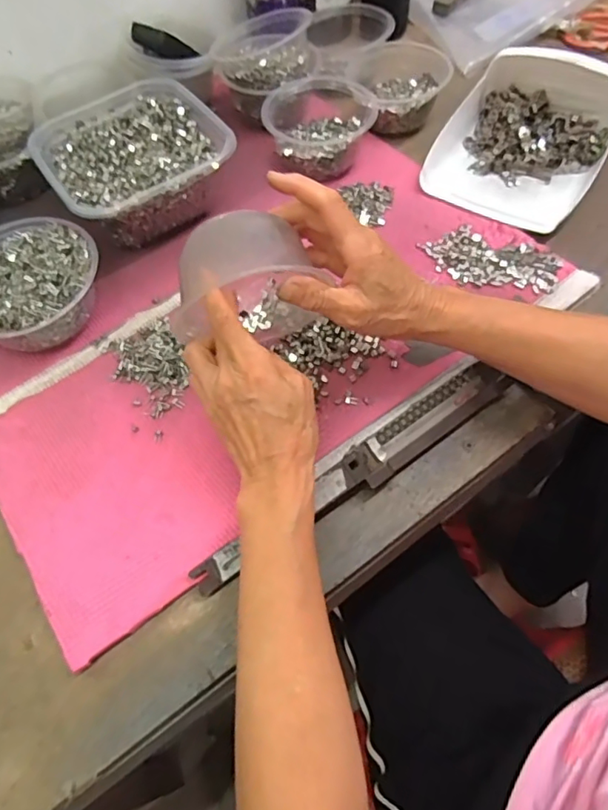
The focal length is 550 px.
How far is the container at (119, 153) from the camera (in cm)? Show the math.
Opposite edges: (63, 203), (223, 121)
Actual size ≈ 18.8 cm
Size in pixels = √((223 - 63)² + (203 - 121)²) = 180 px
Distance from the camera = focal length · actual size / size in pixels = 550 · 18.8 / 180 = 57.4 cm
